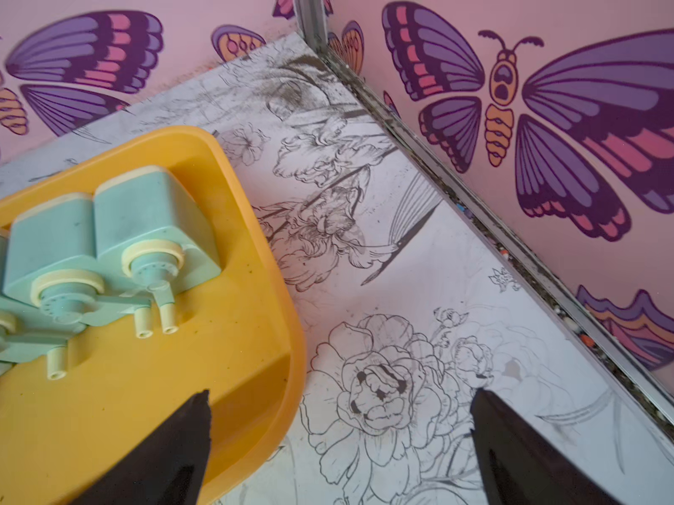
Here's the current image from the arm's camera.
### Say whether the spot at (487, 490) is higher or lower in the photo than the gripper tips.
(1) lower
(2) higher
(1) lower

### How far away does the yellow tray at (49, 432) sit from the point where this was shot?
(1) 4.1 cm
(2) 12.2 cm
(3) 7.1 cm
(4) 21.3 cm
(4) 21.3 cm

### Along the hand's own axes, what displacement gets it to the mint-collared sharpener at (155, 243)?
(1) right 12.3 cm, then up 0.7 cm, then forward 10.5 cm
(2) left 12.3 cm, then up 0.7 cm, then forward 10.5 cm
(2) left 12.3 cm, then up 0.7 cm, then forward 10.5 cm

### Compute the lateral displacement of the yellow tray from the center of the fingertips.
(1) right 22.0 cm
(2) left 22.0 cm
(2) left 22.0 cm

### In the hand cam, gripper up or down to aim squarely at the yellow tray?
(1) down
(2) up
(1) down

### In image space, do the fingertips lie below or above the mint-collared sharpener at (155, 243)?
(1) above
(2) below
(2) below

